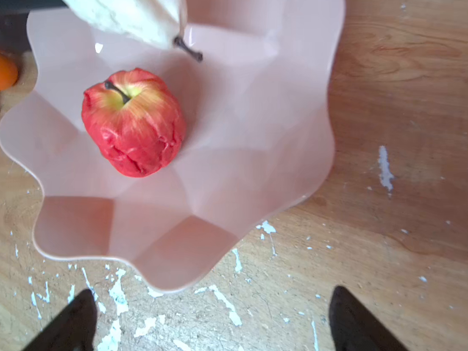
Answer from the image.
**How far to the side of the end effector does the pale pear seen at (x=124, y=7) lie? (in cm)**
Left 4.4 cm.

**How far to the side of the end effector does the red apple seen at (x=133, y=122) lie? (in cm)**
Left 4.8 cm.

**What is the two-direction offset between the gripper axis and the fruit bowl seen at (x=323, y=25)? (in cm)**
Right 6.8 cm and up 6.8 cm.

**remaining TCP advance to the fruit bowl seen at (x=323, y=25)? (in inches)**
4.6 in.

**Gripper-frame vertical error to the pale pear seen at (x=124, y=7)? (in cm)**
Up 7.7 cm.

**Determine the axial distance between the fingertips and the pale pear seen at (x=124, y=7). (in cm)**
10.3 cm.

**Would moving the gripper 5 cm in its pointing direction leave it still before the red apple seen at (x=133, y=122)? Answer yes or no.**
Yes.

